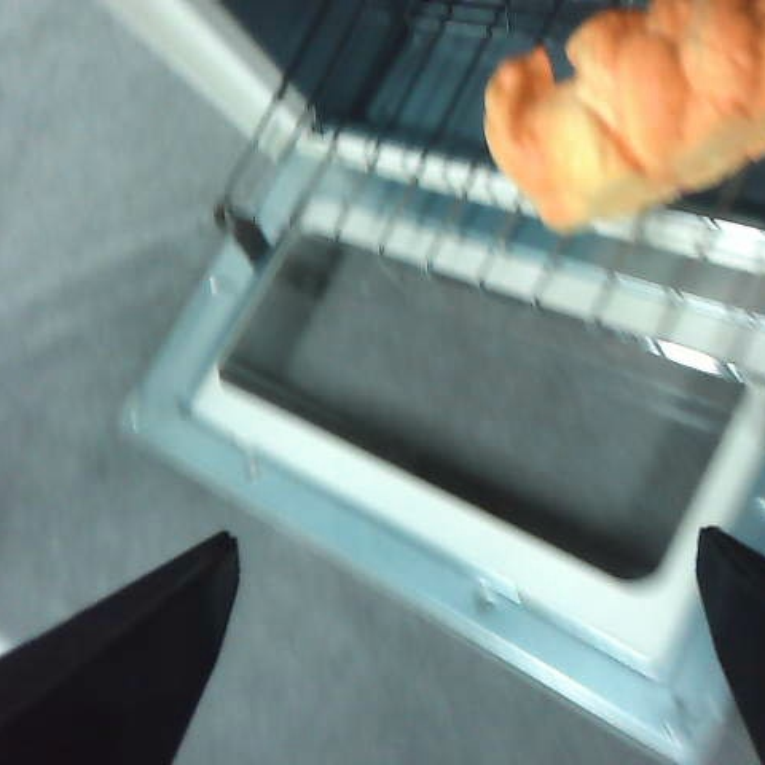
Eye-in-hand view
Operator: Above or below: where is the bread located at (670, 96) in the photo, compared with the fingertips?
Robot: above
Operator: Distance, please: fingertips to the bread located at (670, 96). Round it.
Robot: 14 cm
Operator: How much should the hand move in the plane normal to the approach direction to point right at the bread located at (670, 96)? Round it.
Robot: right 5 cm; up 7 cm
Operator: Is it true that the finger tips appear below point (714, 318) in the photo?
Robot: yes
